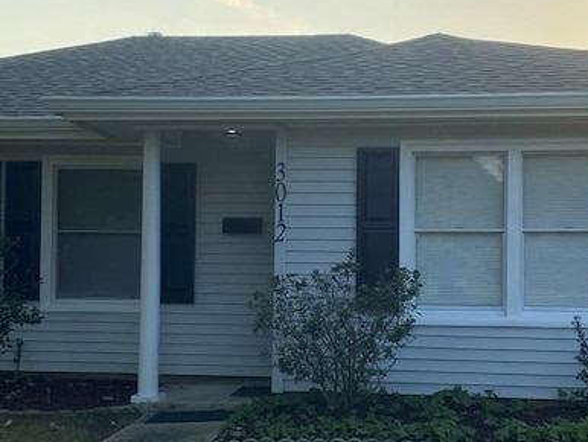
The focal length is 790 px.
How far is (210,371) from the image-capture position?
893cm

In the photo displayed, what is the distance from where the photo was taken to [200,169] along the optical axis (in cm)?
905

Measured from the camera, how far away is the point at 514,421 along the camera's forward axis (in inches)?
252

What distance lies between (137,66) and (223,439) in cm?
615

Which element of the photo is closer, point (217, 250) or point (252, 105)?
point (252, 105)

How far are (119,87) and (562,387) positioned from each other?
17.8ft

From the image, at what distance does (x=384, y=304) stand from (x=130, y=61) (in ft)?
20.3

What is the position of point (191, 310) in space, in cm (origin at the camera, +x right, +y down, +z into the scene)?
(-117, 101, 898)

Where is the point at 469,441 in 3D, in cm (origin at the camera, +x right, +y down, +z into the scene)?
(135, 169, 604)

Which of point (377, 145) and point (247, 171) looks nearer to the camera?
point (377, 145)

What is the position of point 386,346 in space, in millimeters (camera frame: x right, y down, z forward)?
(810, 1105, 6933)

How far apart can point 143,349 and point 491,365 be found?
3.35 m

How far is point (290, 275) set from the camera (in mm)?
7278

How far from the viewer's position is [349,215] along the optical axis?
7.58 metres

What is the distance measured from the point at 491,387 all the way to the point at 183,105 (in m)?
3.87

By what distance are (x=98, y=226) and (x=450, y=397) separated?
4496mm

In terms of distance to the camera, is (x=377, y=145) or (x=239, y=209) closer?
(x=377, y=145)

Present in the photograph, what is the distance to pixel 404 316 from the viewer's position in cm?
697

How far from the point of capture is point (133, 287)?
916 centimetres

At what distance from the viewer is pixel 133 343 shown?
9005mm

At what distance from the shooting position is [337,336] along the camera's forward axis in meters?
6.68
